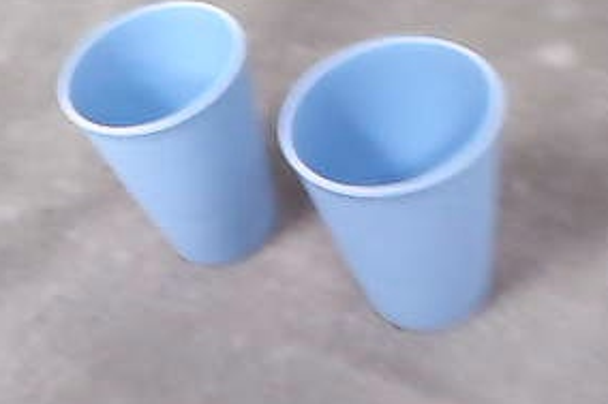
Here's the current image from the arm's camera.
How wide must the gripper open to fit around the cup at pixel (157, 86)? Reply in plain English.
Close to 7.1cm.

Figure out the length of the cup at pixel (157, 86). Reply in plain English.
12.0cm, roughly.

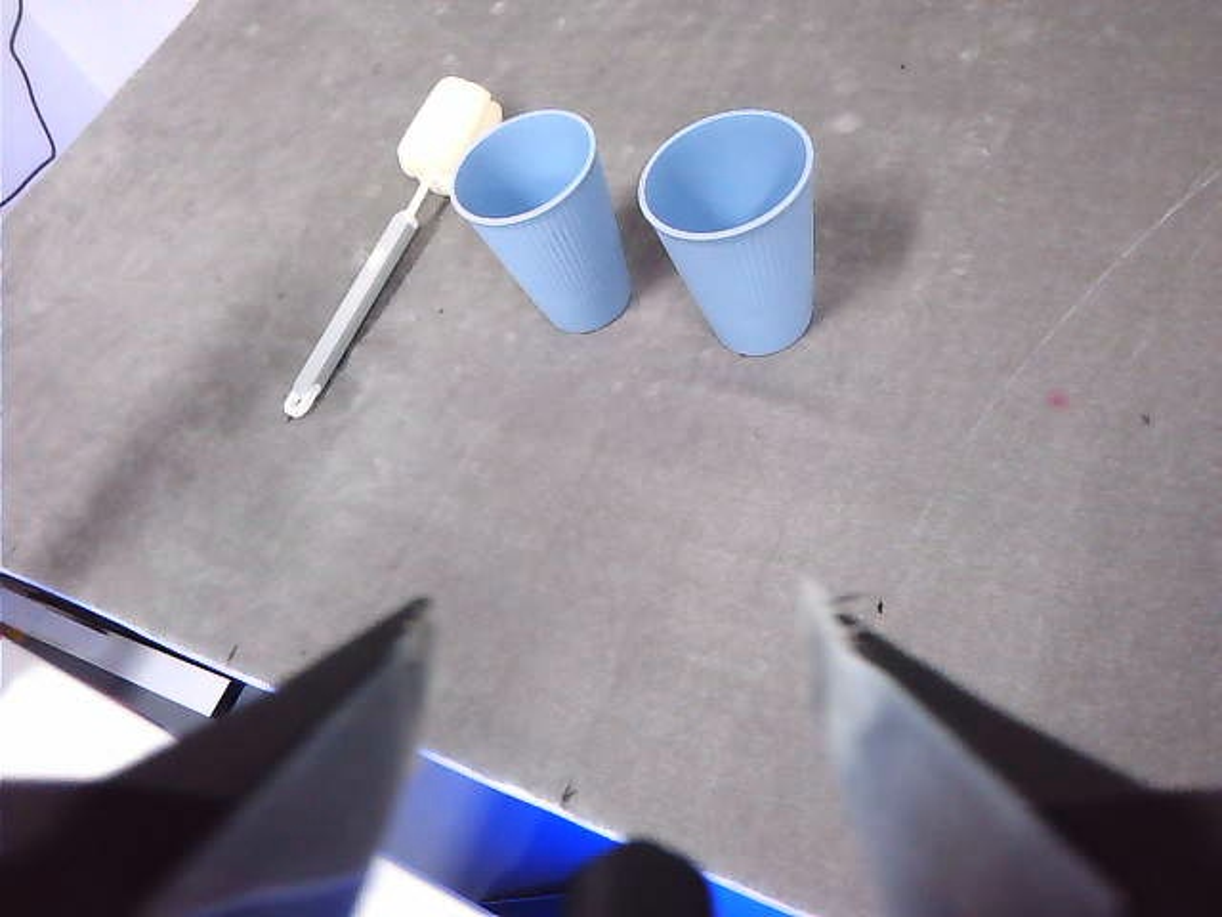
How wide must the gripper open to fit around the blue ribbed cup at pixel (579, 249)? Reply in plain English.
Close to 6.9cm.

Figure out the length of the blue ribbed cup at pixel (579, 249). Reply in plain English.
11.9cm, roughly.

